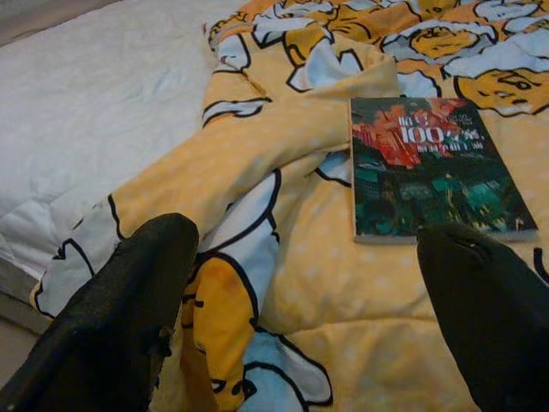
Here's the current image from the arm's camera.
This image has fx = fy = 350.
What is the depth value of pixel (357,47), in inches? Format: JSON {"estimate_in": 19.4}
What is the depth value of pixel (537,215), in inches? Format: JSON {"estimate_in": 11.5}
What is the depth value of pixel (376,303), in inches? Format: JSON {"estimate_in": 11.0}
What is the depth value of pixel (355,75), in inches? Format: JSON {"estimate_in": 16.8}
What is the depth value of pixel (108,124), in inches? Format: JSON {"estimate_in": 22.5}
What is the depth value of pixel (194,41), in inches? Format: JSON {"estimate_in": 32.5}
